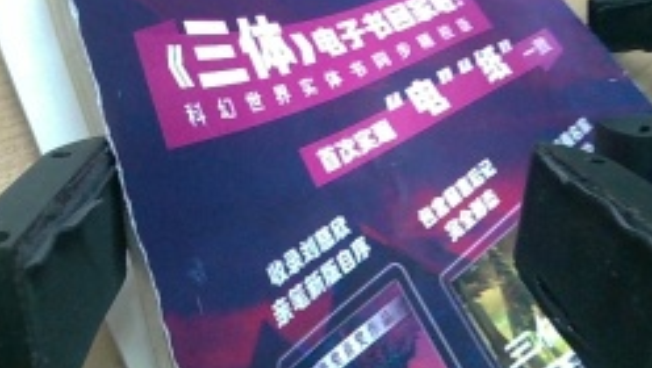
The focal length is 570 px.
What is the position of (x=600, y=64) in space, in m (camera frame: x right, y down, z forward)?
(0.092, -0.040, 0.199)

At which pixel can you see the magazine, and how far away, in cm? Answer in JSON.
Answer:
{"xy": [348, 172], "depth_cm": 13.8}

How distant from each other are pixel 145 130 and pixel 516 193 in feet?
0.320

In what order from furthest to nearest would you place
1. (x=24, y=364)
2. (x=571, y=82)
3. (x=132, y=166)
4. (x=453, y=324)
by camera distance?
(x=571, y=82), (x=453, y=324), (x=132, y=166), (x=24, y=364)

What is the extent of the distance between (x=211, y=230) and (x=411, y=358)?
1.97 inches

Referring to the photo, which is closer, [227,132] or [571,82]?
[227,132]

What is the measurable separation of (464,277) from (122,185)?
0.266 feet

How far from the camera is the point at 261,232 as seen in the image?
0.395 feet

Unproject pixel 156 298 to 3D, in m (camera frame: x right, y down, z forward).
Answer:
(-0.032, 0.021, 0.104)

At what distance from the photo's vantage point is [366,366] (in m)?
0.117

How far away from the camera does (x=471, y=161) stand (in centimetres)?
15.6

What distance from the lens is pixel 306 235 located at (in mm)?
125

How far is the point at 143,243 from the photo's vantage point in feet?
0.342

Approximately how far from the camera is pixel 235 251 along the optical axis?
116 millimetres

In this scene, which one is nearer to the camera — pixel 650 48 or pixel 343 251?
pixel 343 251

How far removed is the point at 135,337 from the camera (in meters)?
0.112

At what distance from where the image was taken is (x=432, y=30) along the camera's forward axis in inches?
6.94

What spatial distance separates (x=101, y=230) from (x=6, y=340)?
0.078 feet
